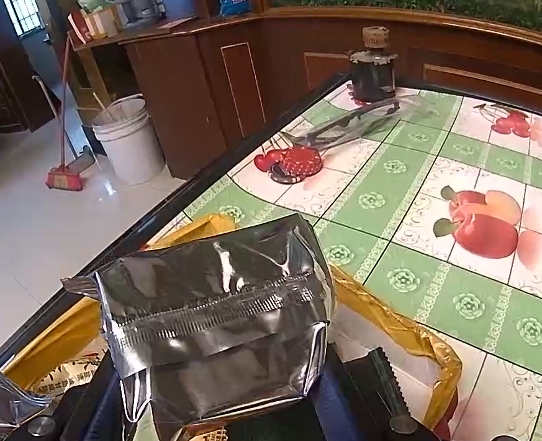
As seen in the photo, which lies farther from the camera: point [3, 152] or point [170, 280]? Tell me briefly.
Point [3, 152] lies farther out.
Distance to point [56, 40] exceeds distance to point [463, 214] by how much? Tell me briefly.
Close to 1427mm.
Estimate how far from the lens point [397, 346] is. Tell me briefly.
It's about 185mm away.
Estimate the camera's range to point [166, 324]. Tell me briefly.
That's 99mm.
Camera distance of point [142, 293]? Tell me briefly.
About 104mm from the camera.
